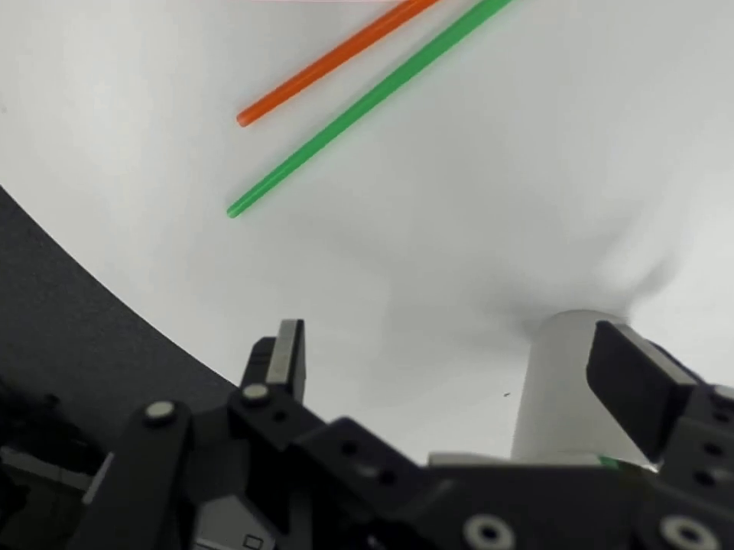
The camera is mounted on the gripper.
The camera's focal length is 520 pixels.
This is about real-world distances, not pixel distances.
Point (701,321) to point (107,320), how far? Round it. 209 cm
Is it point (164,82) or point (628,120) that's closer to the camera? Point (628,120)
Which has more distance from the camera: point (73,487) or point (701,321)? Point (73,487)
Is point (595,97) in excess of 10 cm from the lens? Yes
Where along the depth axis is point (605,444), counting from the camera? Round it. 27 cm
What distance separates point (107,320) from the camera? Round it. 202 cm
